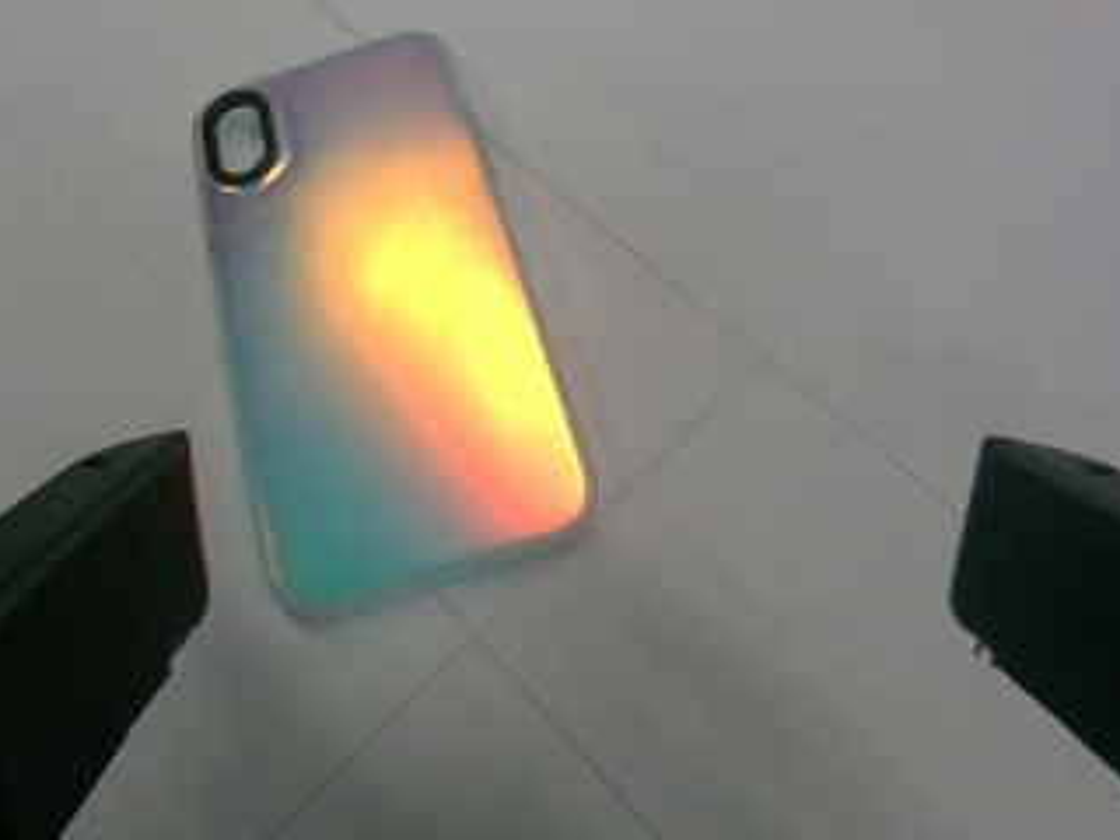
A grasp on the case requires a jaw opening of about 0.07 m.
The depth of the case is 0.17 m.
